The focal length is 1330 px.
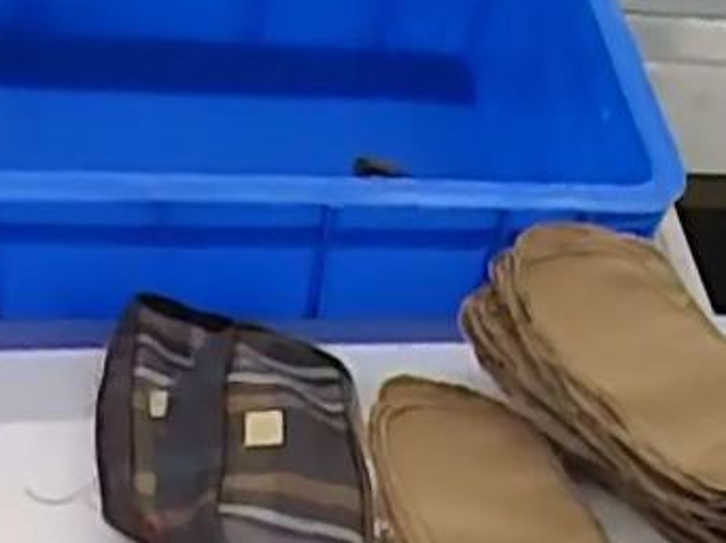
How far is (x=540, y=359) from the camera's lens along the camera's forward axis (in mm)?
545

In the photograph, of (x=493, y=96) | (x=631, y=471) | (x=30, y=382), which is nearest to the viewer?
(x=631, y=471)

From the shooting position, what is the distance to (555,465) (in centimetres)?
54.1

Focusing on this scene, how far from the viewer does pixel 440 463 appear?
0.53 metres

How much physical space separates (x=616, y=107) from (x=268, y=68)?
323 mm

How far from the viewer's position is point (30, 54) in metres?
0.94

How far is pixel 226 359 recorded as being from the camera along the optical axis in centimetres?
58.2

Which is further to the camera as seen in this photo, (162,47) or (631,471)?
(162,47)

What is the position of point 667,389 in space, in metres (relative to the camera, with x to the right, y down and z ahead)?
(0.119, 0.046, 0.515)

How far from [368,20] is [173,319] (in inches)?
16.35

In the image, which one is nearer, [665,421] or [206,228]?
[665,421]

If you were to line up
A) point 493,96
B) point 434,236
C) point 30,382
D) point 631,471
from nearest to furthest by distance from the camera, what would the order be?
point 631,471
point 30,382
point 434,236
point 493,96

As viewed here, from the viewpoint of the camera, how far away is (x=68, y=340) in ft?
2.08

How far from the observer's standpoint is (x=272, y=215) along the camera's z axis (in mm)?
633

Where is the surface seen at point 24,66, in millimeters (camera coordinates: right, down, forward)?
(-235, -143, 957)

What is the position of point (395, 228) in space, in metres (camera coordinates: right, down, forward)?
(0.016, -0.021, 0.648)

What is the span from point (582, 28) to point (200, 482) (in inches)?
17.13

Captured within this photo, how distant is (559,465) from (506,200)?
15.5 cm

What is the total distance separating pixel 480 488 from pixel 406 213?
0.552ft

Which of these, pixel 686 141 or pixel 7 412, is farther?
pixel 686 141

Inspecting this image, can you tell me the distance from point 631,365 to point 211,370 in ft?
0.58

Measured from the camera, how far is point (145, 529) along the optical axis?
487 millimetres

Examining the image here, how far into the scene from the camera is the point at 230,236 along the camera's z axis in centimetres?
64.2
